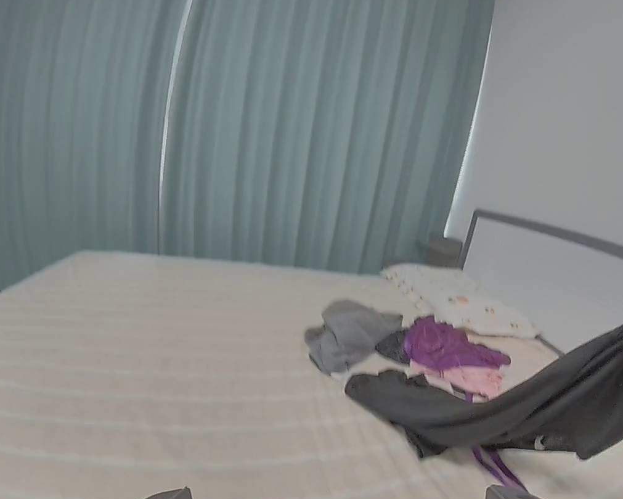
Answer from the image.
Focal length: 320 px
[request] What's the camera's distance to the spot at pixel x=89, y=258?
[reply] Approximately 52.0 in
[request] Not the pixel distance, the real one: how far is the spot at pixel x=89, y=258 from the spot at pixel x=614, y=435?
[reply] Approximately 69.6 in
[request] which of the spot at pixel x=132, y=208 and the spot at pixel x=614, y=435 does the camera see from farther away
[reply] The spot at pixel x=132, y=208
